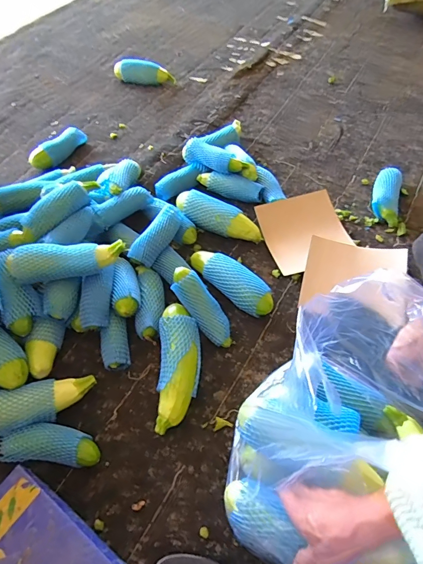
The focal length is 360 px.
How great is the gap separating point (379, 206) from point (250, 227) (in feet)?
1.180

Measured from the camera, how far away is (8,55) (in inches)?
67.36

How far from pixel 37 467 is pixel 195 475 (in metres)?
0.302

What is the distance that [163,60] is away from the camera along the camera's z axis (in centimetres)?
166.0

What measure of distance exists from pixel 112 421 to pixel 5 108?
4.440ft

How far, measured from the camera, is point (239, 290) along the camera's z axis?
83.9 cm

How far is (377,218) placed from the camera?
1.005 m

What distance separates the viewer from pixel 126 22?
6.095 feet

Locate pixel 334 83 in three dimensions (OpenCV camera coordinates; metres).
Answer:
(0.494, -0.799, 1.464)

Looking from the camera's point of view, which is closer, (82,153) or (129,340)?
(129,340)

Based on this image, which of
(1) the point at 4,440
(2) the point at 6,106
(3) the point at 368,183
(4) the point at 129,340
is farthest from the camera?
(2) the point at 6,106

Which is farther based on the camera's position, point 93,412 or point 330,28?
point 330,28

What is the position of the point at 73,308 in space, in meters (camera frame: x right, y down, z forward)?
(-0.303, 0.059, 0.800)

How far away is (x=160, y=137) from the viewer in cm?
131.1

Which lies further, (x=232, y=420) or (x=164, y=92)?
(x=164, y=92)

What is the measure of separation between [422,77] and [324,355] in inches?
53.46

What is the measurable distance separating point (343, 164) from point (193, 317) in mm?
750

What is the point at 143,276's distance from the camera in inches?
35.46

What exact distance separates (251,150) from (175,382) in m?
0.859

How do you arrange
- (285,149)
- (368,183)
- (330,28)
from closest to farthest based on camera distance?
1. (368,183)
2. (285,149)
3. (330,28)

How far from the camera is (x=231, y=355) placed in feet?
2.672

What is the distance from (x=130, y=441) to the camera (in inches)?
28.33

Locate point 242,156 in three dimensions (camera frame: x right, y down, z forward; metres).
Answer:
(0.094, -0.374, 1.087)
